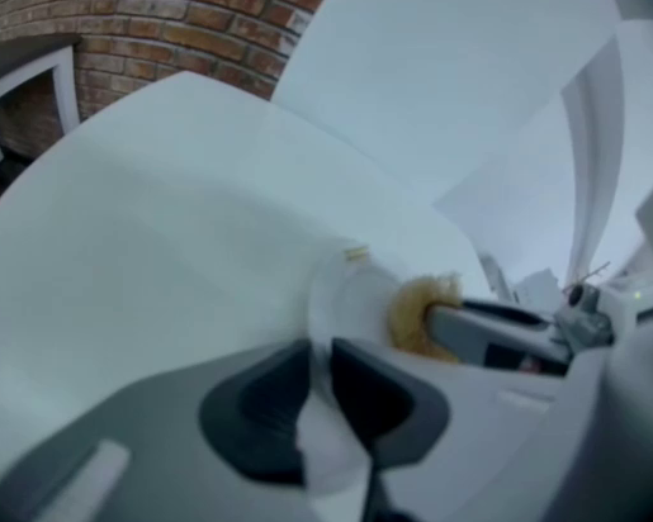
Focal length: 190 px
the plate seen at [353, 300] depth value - 16cm
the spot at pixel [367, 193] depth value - 26cm
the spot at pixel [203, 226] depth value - 11cm
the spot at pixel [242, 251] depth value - 12cm
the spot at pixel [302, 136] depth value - 24cm
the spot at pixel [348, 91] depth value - 23cm
